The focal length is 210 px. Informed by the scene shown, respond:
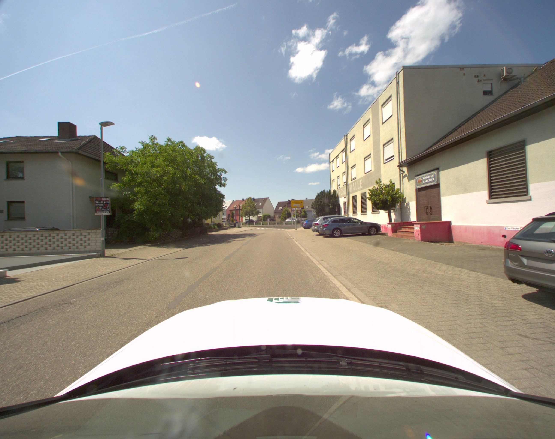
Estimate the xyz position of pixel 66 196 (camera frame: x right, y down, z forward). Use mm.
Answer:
(-14969, -1520, 14454)

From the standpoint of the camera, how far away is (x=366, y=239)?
512 inches

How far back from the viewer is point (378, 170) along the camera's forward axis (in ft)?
58.9

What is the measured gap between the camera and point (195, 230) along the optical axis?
74.0 feet

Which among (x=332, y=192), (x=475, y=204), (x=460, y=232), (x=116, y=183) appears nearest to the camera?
(x=475, y=204)

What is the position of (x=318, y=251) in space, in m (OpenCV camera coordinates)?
(1.68, 1.49, 9.34)

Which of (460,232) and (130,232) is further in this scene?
(130,232)

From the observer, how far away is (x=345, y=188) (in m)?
26.3

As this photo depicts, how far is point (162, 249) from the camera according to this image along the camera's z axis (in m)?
13.0

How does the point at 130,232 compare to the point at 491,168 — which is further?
the point at 130,232

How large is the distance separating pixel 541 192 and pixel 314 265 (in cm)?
824

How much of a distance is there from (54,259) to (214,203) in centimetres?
1297

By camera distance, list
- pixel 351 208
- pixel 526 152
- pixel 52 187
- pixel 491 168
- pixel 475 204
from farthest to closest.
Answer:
1. pixel 351 208
2. pixel 52 187
3. pixel 475 204
4. pixel 491 168
5. pixel 526 152

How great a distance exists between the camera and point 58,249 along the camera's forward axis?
10219 mm

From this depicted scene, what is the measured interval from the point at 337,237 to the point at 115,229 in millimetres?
17379

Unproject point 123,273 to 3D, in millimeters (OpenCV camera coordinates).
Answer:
(-5260, 1810, 6914)

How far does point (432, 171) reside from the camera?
11.8m

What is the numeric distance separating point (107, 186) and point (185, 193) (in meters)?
6.71

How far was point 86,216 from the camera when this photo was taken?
50.3 ft

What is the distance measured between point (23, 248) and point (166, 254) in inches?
260

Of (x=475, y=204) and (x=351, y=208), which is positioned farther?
(x=351, y=208)

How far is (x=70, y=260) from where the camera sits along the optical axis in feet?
32.7

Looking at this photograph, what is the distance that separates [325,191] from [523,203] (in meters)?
22.8
